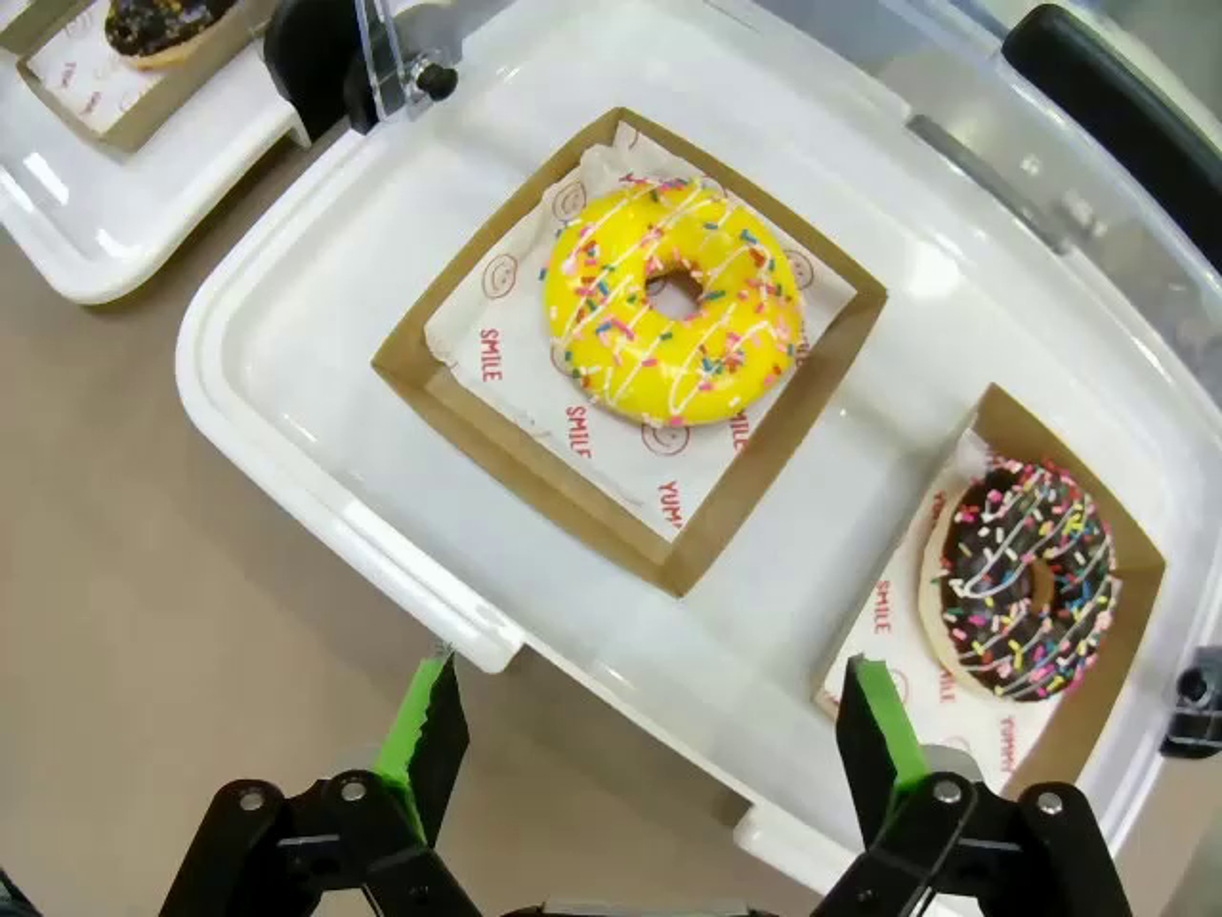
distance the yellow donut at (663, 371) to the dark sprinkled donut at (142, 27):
32.2 centimeters
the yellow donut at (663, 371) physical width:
8.9 centimeters
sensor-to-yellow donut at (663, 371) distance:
22.6 centimeters
